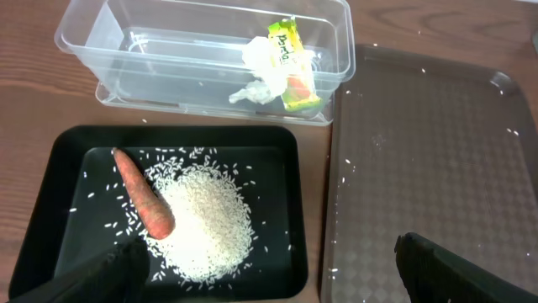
Camera view: the dark brown tray located at (429, 143) left or right of the gripper?
right
Is the black bin located at (286, 168) beyond where the jaws end up after a 13 cm advance along their pointing direction? Return a boolean.
true
How far ahead of the fingertips is the dark brown tray located at (429, 143), measured along the gripper's pointing direction?
28.2 cm
is it lined up with the black bin located at (286, 168) within 5 cm or not
Return a boolean.
false
